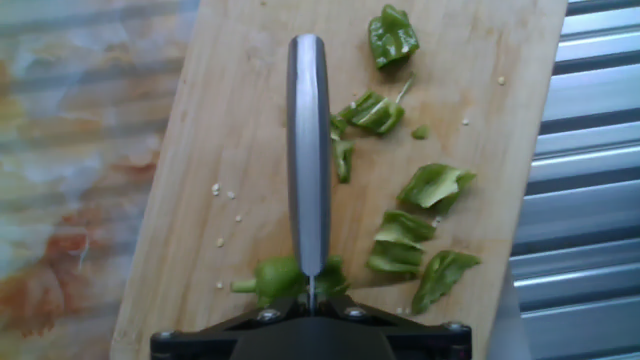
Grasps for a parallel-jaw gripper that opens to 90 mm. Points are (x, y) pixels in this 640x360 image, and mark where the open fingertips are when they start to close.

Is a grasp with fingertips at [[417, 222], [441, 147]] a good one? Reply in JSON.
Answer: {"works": true}

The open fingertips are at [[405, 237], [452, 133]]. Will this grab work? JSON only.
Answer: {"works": false, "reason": "slips"}

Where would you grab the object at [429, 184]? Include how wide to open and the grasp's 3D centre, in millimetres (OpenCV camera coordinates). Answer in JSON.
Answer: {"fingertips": [[424, 154], [438, 217]], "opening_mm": 42, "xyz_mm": [70, 6, 292]}

